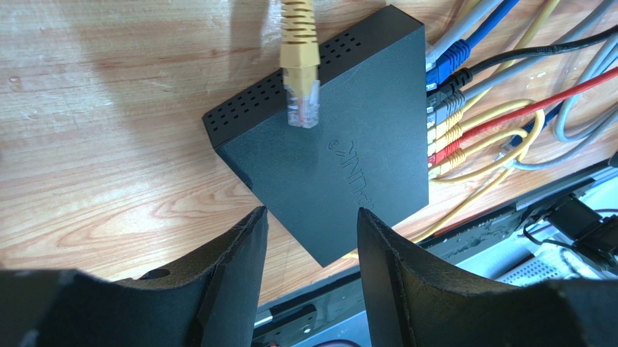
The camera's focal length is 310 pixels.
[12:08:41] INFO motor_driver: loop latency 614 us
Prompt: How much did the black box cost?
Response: Can't tell from the photo.

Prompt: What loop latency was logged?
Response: The logged loop latency was 614 us.

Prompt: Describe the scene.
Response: A black box with several colourful network cables plugged into one side sits on a wooden surface. A loose beige cable with a clear plug hangs over it, and two dark gripper fingers reach in from the bottom of the view.

Prompt: I need the depth offset of the spot at [160, 144] relative to the spot at [16, 304], please. Use mm. Format: JSON
Response: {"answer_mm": 110}

Prompt: Camera-to-switch near [341, 145] range (mm)? Format: JSON
Response: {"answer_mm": 154}

Prompt: What is the distance between the camera and the spot at [547, 152] (mm)? Format: JSON
Response: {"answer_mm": 391}

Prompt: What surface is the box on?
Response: It's on a light wooden surface.

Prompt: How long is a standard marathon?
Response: A standard marathon is about 42.2 kilometres long.

